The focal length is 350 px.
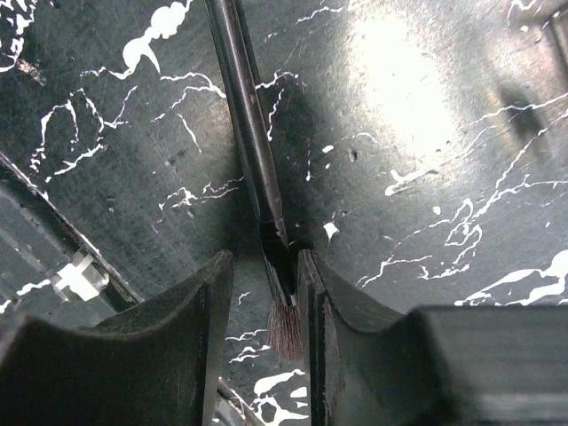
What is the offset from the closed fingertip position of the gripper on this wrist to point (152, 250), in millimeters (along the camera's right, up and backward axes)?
(-51, 1, -7)

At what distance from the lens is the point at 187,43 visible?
0.390ft

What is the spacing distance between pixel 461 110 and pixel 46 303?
0.689ft

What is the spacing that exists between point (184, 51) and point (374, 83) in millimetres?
67

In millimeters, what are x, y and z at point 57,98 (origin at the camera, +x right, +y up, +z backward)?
(-86, 44, -130)

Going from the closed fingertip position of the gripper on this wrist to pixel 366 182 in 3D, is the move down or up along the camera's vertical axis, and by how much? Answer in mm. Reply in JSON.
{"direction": "up", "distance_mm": 30}

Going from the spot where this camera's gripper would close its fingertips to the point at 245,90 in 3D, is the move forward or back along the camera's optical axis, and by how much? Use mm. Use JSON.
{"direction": "back", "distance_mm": 28}

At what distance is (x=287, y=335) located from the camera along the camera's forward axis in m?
0.170

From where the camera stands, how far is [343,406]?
0.227ft

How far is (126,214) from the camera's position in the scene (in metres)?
0.150

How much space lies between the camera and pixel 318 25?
11.4 centimetres

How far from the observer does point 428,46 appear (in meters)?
0.114

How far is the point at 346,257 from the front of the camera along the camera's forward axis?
0.151 meters

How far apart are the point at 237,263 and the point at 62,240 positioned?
8.4 centimetres

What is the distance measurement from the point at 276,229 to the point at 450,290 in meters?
0.082

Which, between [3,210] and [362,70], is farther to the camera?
[3,210]

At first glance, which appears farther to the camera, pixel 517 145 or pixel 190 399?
pixel 517 145

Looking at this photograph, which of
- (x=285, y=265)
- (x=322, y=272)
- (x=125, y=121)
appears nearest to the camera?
(x=322, y=272)

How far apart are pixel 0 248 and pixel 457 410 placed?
20.4 cm

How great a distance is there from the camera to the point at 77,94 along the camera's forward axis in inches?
5.08

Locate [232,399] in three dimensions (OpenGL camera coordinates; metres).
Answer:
(-0.029, -0.104, -0.197)

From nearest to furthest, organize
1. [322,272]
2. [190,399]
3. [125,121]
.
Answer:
[190,399] → [322,272] → [125,121]

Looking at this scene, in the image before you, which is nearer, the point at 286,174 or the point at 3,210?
the point at 286,174

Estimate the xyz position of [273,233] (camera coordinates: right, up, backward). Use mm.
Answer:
(-5, -7, -145)

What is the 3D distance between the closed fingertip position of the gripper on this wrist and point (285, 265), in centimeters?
1.0

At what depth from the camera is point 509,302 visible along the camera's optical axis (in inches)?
6.08
